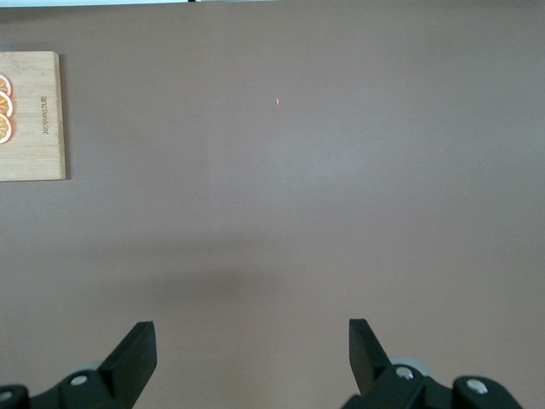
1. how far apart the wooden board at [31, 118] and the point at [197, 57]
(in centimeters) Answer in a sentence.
Taking depth into account, the wooden board at [31, 118] and the point at [197, 57] are 33.2 cm apart.
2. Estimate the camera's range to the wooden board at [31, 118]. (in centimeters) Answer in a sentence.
The depth of the wooden board at [31, 118] is 61.2 cm.
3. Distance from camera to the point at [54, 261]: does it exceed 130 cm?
No.
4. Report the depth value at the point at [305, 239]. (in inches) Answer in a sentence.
The point at [305, 239] lies at roughly 25.4 in from the camera.
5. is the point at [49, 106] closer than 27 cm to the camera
No.
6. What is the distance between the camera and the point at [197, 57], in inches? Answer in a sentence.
The range from the camera to the point at [197, 57] is 24.6 in.
